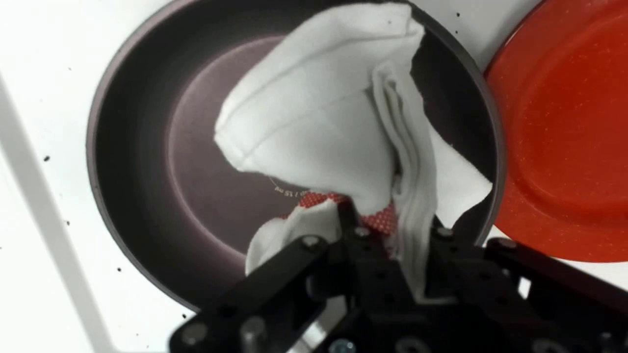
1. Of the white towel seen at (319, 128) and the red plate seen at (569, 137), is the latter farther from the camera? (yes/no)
Yes.
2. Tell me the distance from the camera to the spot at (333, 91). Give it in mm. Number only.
137
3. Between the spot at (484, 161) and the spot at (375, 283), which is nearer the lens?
spot at (375, 283)
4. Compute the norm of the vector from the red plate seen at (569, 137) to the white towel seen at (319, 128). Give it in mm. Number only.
257
